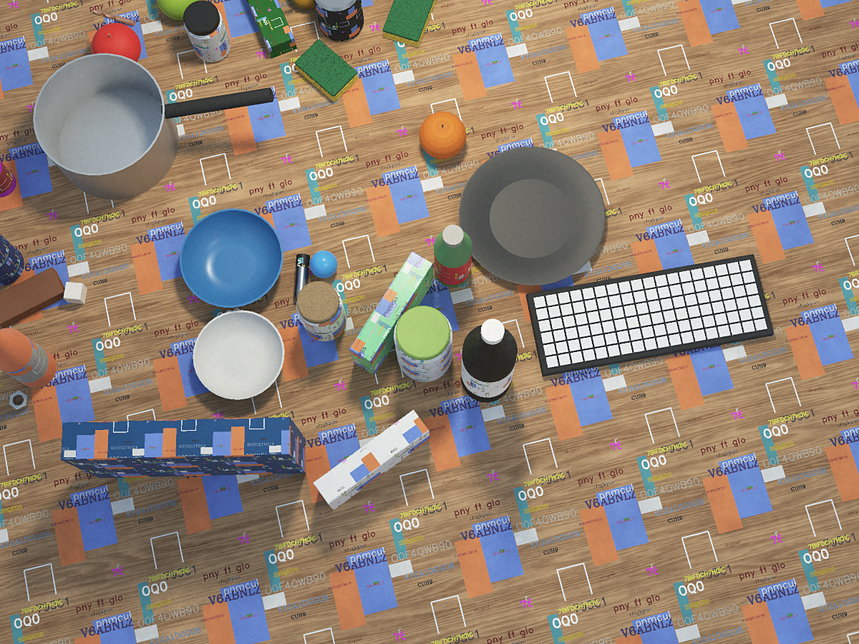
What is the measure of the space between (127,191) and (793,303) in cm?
104.9

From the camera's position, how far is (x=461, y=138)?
1.94 metres

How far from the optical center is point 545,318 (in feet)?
6.26

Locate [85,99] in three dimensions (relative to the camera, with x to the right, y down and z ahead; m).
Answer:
(-0.557, -0.360, 2.023)

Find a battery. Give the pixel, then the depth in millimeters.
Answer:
[301, 272], 1927 millimeters

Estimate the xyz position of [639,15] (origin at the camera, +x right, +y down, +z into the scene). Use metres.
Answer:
(0.345, -0.503, 2.049)

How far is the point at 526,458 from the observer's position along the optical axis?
187.1cm

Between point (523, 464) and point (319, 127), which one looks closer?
point (523, 464)

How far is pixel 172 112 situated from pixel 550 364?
0.69 metres

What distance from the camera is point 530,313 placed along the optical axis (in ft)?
6.28

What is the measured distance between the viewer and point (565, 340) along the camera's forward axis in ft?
6.24

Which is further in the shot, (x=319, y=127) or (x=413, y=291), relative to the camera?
(x=319, y=127)

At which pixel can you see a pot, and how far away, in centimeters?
(117, 124), 201.1 centimeters

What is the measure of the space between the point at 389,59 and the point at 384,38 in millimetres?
38

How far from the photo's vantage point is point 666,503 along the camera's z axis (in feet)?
6.07

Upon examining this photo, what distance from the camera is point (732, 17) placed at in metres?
2.05

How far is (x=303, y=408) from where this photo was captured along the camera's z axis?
189.5 centimetres

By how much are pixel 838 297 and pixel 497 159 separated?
56.9 cm
